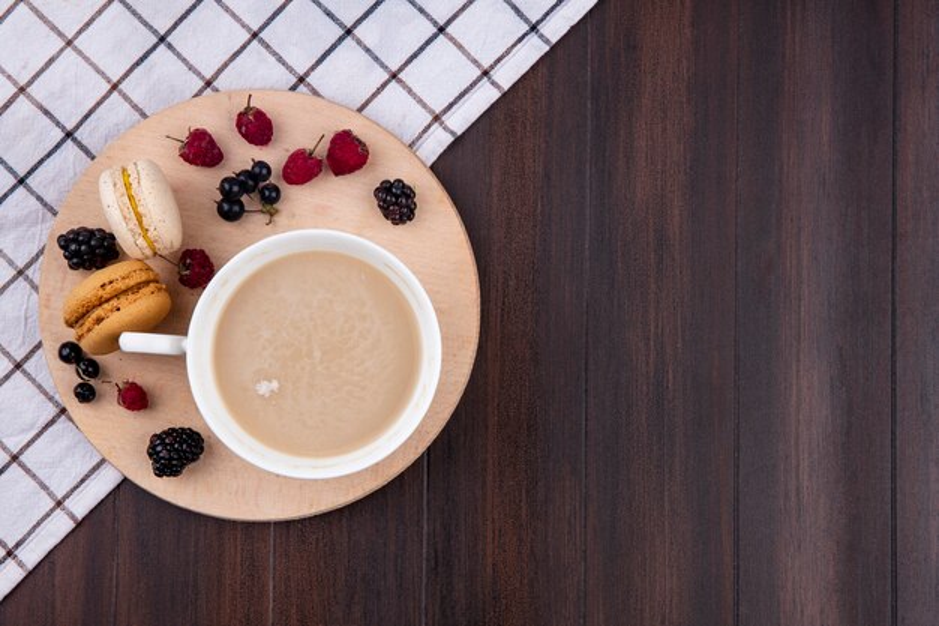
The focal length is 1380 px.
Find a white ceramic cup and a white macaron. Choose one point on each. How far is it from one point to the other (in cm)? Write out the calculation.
White ceramic cup: at (207, 338), depth ~ 59.3 cm
White macaron: at (141, 209), depth ~ 60.6 cm
Gap in the image plane ~ 6.4 cm
Depth gap = 60.6 - 59.3 = 1.3 cm
Total distance = sqrt(gap in the image plane**2 + depth gap**2) = sqrt(6.4**2 + 1.3**2) = 6.5 cm
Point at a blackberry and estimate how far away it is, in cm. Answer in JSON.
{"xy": [87, 248], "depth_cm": 61.1}
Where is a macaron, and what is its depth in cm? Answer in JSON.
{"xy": [116, 305], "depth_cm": 60.7}
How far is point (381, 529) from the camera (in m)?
0.712
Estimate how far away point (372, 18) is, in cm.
70.5
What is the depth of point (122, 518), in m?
0.701
